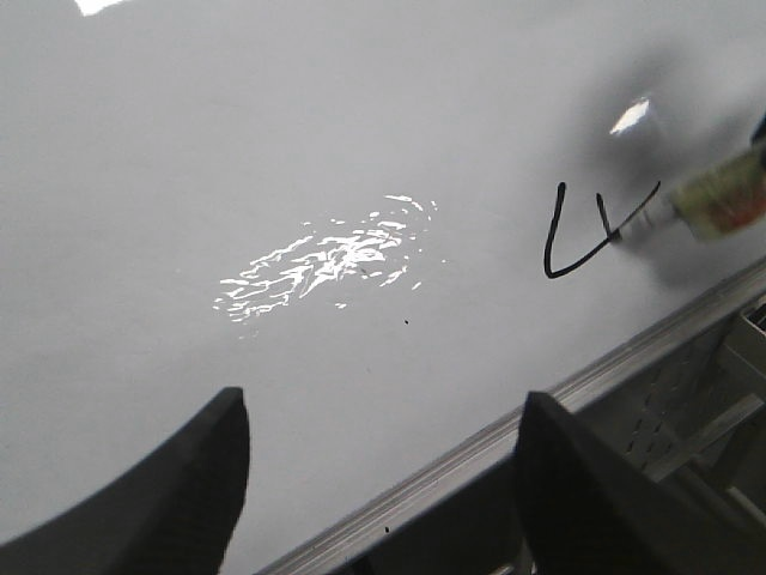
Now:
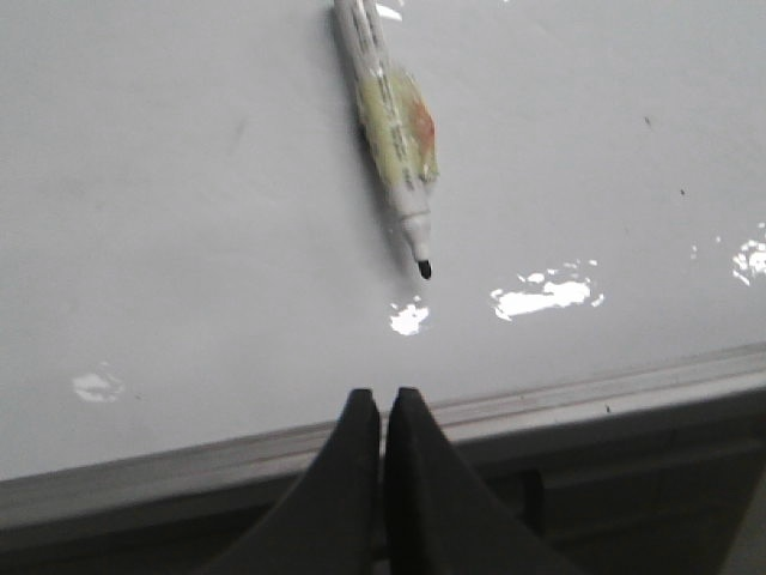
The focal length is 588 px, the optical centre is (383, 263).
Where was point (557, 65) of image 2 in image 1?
[272, 243]
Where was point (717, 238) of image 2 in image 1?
[443, 352]
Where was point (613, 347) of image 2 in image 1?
[381, 471]
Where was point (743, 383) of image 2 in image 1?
[486, 464]
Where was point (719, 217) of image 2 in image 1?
[440, 333]
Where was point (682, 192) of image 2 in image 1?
[406, 322]
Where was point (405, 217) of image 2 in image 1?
hidden
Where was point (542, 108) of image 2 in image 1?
[269, 286]
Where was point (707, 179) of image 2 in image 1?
[423, 304]
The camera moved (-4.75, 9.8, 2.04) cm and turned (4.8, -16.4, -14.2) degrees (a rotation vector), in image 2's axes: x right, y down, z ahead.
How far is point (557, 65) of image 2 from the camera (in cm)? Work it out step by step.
Match in image 1: (272, 243)
Lens distortion: small
Corrected for the turn = (272, 243) rotated by (-4.8, 16.4, 14.2) degrees = (442, 287)
Parallax in y = 287 − 65 = 222 px
Pixels from centre = 287 − 263 = 24 px
Depth = (focal length × move down − pixels from centre × move ahead) / parallax = (588 × 9.8 − 24 × 2.04) / 222 = (5762.4 − 48.96) / 222 = 5713.44 / 222 = 25.7 cm
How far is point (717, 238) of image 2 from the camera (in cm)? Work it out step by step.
Match in image 1: (443, 352)
Lens distortion: small
Corrected for the turn = (443, 352) rotated by (-4.8, 16.4, 14.2) degrees = (591, 446)
Parallax in y = 446 − 238 = 208 px
Pixels from centre = 446 − 263 = 183 px
Depth = (focal length × move down − pixels from centre × move ahead) / parallax = (588 × 9.8 − 183 × 2.04) / 208 = (5762.4 − 373.32) / 208 = 5389.08 / 208 = 25.9 cm
